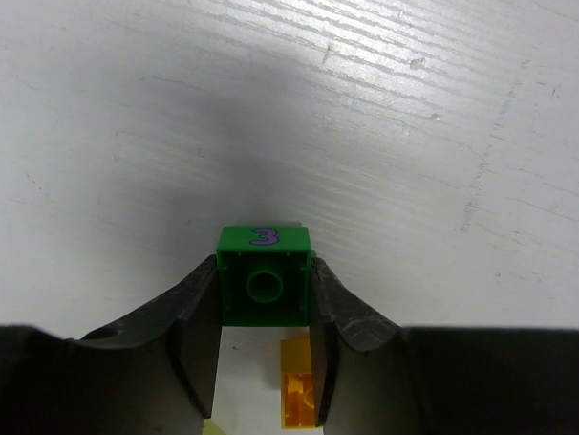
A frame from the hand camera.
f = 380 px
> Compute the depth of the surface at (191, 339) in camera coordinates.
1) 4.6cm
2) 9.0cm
2
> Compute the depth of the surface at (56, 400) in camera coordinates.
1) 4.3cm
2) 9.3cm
1
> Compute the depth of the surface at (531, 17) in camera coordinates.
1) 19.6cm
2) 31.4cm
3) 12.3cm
3
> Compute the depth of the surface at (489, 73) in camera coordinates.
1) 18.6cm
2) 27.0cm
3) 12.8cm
3
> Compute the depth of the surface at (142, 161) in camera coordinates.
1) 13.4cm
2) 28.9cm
1
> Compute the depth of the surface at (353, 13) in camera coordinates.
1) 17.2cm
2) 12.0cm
2
